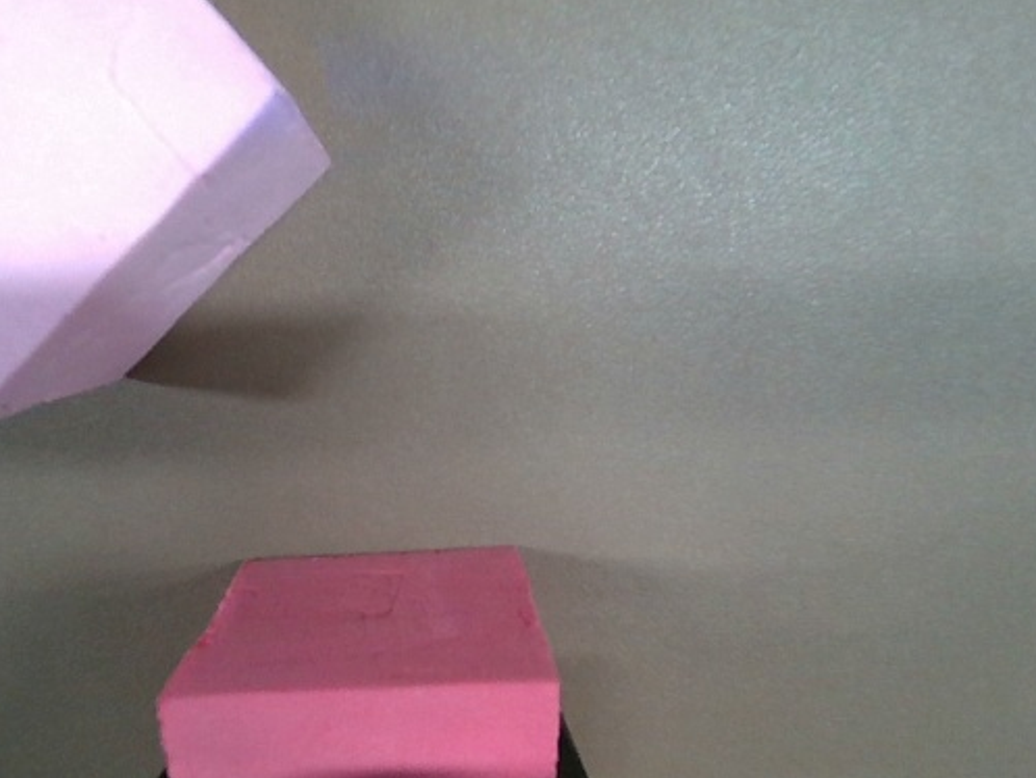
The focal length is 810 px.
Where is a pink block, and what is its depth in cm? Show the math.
Pixel: (358, 716)
Opposite edges: (165, 746), (556, 746)
Apparent size = 556 - 165 = 391 px
True size ≈ 5.7 cm
Depth = focal length × true size / apparent size = 810 × 5.7 / 391 = 11.8 cm
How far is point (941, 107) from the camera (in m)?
0.156
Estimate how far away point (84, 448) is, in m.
0.168
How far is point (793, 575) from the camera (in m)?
0.177
